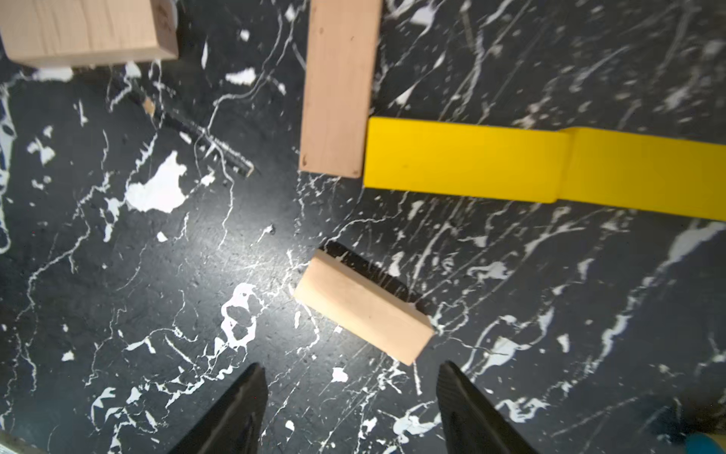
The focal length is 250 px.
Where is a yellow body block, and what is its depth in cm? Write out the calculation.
Pixel: (422, 156)
Edges: (366, 151), (563, 168)
Span in the image = sqrt((563 - 366)^2 + (168 - 151)^2) = 198 px
Physical span ≈ 8.8 cm
Distance = focal length * physical span / span in the image = 250 * 8.8 / 198 = 11.1 cm
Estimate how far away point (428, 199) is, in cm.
13.5
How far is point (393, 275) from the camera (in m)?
0.14
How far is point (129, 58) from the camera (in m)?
0.12
